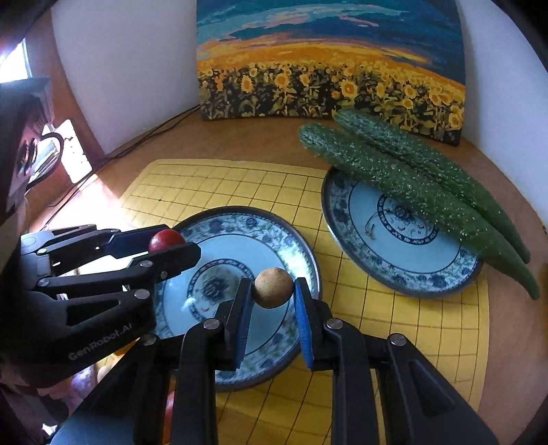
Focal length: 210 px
Depth reading at the yellow grid mat near (321, 241)? Roughly is fine. Spell it out.

seven inches

Which is closer: the point at (383, 110), the point at (232, 230)?

the point at (232, 230)

How far from the camera would you say the point at (203, 293) is? Roughly is fine. Spell it out.

six inches

how far between the point at (232, 230) and the yellow grid mat near (321, 241)
Roughly is fine. Spell it out.

three inches

From where the camera is, is the point at (209, 141) the more distant one compared to the point at (246, 244)?

yes

Depth check: which is nearer the camera, the point at (220, 154) or the point at (223, 203)?

the point at (223, 203)

What is the Euclidean distance between the point at (383, 110) and the point at (203, 293)? Roughly is fine. Spell it out.

fourteen inches

